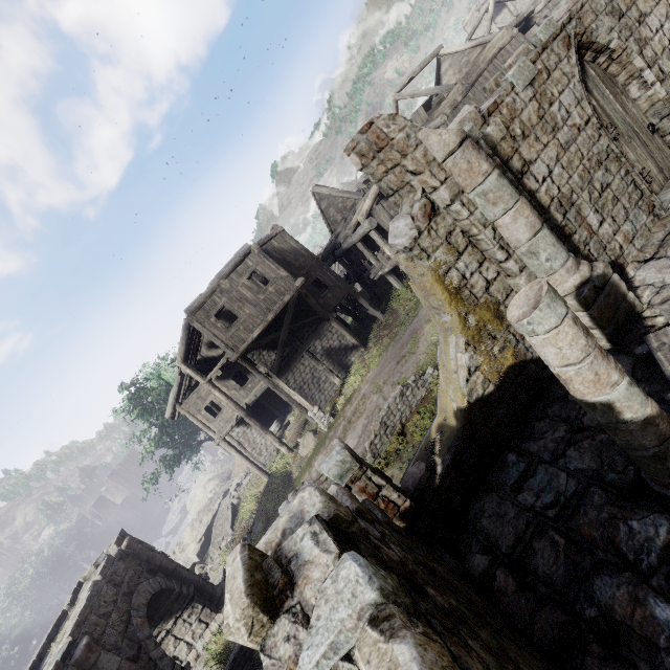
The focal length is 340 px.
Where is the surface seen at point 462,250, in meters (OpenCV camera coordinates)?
(2.28, -1.51, 6.00)

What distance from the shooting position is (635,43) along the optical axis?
24.0ft

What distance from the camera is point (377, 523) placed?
384cm

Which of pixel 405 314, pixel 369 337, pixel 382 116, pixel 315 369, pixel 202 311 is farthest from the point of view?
pixel 369 337

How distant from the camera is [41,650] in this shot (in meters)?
10.8

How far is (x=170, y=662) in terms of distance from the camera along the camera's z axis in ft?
34.6

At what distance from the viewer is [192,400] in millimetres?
19938

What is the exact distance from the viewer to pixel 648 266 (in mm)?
6855

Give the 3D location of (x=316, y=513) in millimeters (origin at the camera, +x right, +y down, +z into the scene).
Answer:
(-133, 1296, 2432)

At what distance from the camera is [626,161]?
715 centimetres

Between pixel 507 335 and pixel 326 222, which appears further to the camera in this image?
pixel 326 222

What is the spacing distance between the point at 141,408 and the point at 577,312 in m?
30.6

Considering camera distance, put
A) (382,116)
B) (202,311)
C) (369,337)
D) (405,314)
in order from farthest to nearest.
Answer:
(369,337), (405,314), (202,311), (382,116)

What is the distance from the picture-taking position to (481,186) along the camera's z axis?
18.0 ft

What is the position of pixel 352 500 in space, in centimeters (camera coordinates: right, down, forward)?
(19, 184, 371)

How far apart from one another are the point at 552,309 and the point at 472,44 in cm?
2785

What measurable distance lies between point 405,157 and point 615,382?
428 centimetres

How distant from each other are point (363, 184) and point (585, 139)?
1745 cm

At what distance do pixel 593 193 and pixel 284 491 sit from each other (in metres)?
17.0

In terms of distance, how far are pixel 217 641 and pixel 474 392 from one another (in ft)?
49.4

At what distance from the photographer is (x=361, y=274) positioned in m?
22.6

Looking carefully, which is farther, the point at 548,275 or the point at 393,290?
the point at 393,290

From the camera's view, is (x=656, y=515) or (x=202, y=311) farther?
(x=202, y=311)
